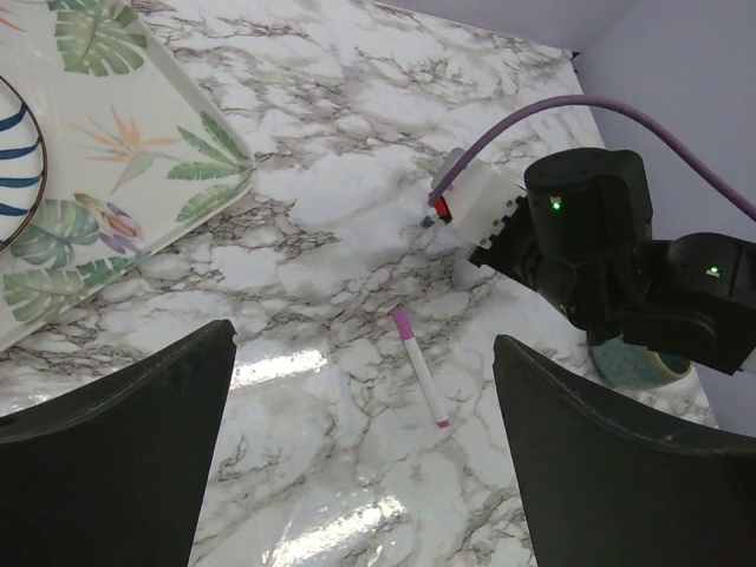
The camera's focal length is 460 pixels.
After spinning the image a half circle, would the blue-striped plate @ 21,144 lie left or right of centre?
right
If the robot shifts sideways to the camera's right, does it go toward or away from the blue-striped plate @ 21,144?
away from
